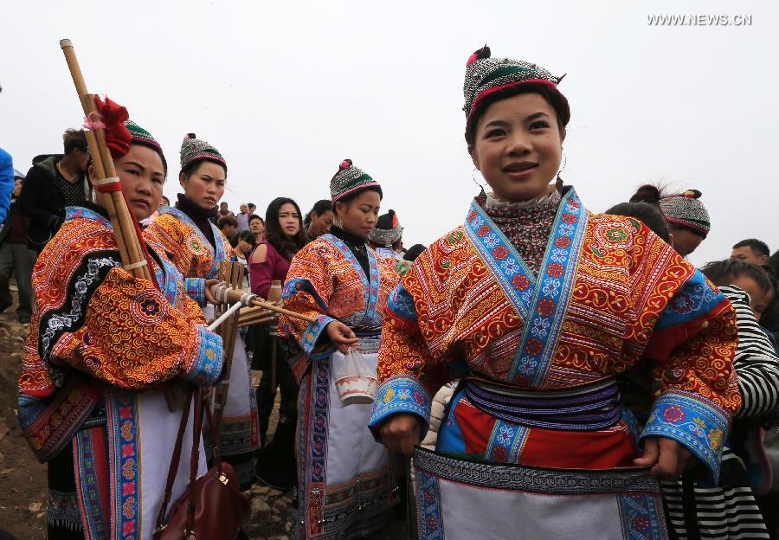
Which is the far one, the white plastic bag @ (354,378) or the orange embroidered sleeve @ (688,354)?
The white plastic bag.
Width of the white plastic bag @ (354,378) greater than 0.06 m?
Yes.
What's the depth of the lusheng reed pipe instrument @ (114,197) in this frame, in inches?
52.5 in.
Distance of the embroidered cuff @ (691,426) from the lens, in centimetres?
96.8 cm.
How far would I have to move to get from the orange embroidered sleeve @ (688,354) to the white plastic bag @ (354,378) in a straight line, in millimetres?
986 mm.
